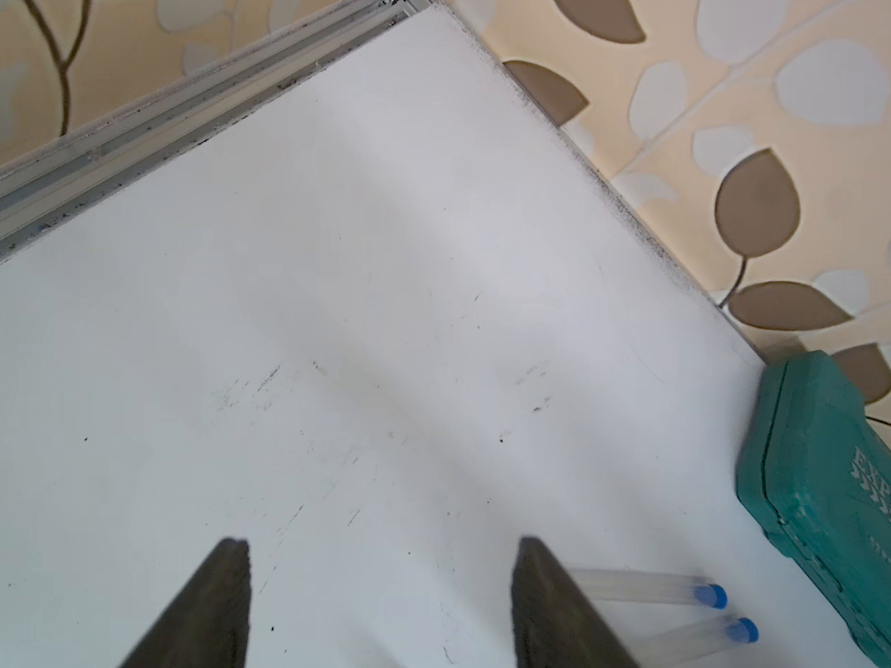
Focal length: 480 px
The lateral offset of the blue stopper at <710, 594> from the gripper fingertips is 0.260 m to the right.
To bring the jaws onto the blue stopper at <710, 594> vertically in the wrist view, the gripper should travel 0.283 m down.
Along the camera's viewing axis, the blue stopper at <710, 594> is 0.379 m out.
